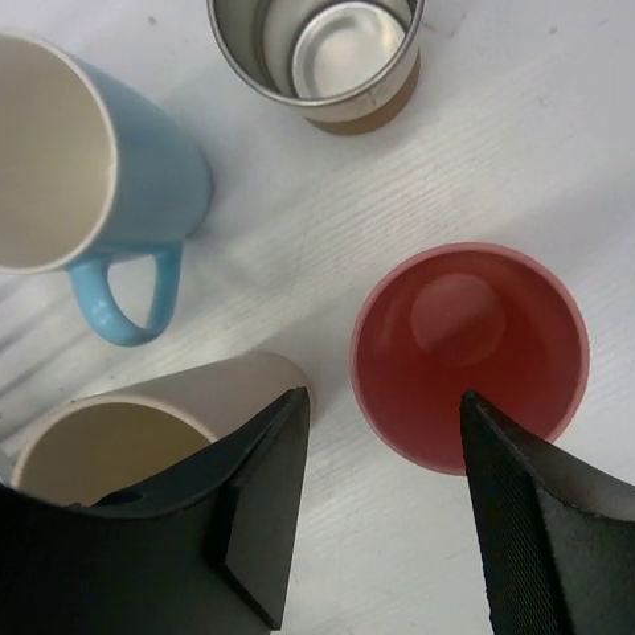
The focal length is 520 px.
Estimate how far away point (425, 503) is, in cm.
29.1
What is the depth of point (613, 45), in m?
0.246
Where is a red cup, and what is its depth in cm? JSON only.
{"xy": [468, 316], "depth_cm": 26.8}
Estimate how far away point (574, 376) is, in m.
0.173
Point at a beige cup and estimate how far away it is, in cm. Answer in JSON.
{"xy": [106, 442], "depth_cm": 20.1}
